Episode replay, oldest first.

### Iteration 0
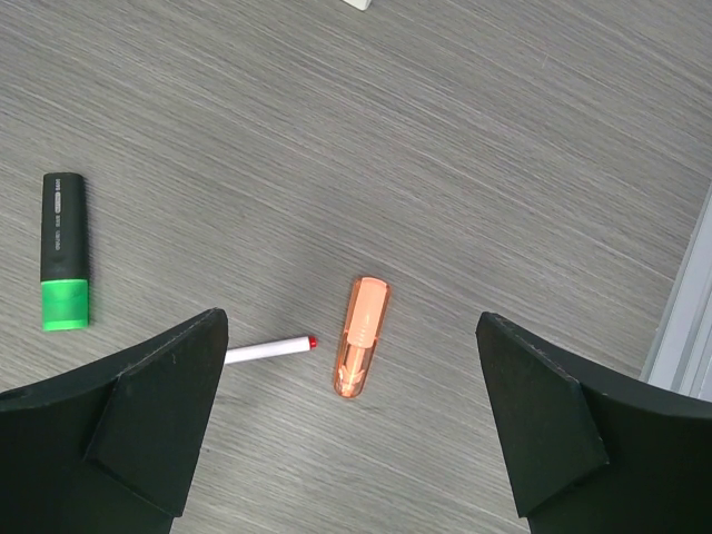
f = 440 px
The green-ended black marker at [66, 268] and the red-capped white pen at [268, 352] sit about 14.1 cm from each other.

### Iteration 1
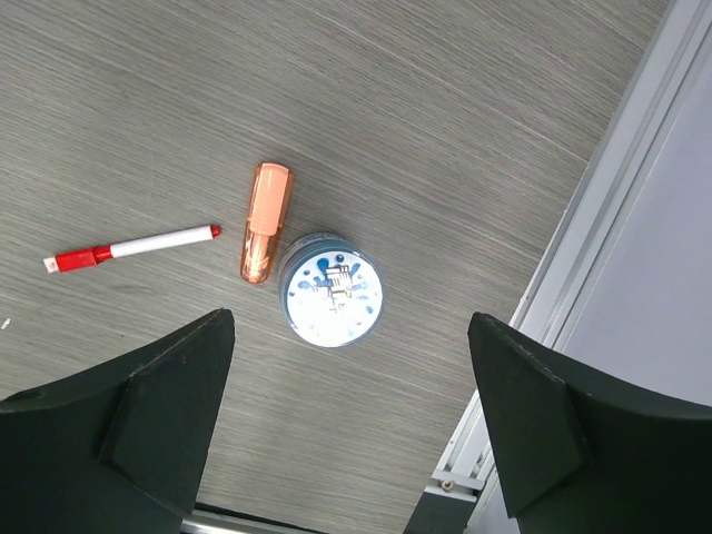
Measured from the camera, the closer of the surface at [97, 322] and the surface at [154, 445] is the surface at [154, 445].
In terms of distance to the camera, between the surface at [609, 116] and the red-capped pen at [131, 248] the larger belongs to the surface at [609, 116].
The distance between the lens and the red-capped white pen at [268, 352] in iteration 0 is 30.1 cm.
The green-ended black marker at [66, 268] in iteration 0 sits 27.9 cm from the camera.

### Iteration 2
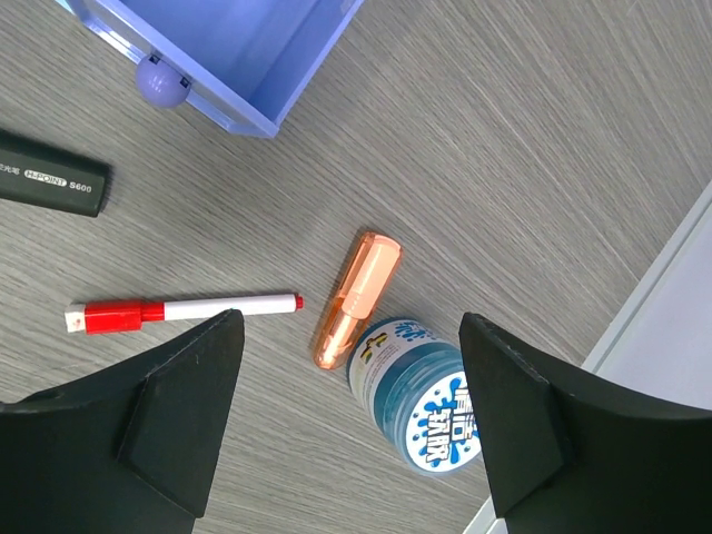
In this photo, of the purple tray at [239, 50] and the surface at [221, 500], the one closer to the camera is the purple tray at [239, 50].
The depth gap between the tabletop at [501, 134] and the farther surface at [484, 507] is 9.0 cm.
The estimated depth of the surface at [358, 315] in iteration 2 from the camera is 25.0 cm.

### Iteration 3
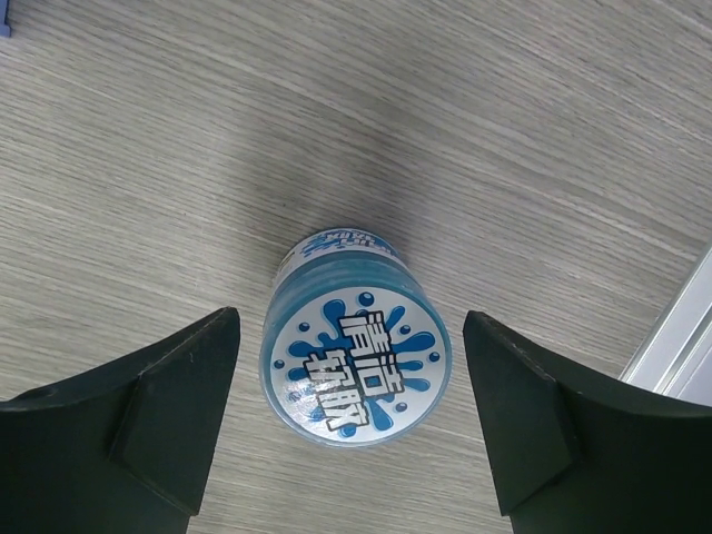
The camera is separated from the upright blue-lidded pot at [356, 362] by 14.2 cm.
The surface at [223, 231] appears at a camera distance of 19.3 cm.
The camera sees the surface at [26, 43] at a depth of 16.2 cm.
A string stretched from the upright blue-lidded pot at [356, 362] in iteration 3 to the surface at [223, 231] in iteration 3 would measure 9.1 cm.
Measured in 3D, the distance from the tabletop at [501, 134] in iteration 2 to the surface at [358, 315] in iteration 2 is 14.5 cm.
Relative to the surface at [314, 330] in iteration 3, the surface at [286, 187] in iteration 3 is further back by 5.3 cm.
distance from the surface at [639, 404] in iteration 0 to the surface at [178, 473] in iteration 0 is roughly 10.4 cm
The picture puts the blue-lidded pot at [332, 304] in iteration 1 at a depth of 26.4 cm.
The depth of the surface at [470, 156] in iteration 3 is 19.5 cm.
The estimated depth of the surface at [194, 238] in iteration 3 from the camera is 19.2 cm.
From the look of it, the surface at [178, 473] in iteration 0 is 11.0 cm from the camera.
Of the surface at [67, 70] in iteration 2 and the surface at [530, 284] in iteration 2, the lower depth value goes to the surface at [67, 70] in iteration 2.
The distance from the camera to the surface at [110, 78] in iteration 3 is 16.9 cm.
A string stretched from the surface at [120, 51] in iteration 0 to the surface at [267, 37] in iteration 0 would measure 10.6 cm.
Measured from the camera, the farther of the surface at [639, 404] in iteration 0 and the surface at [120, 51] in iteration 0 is the surface at [120, 51] in iteration 0.
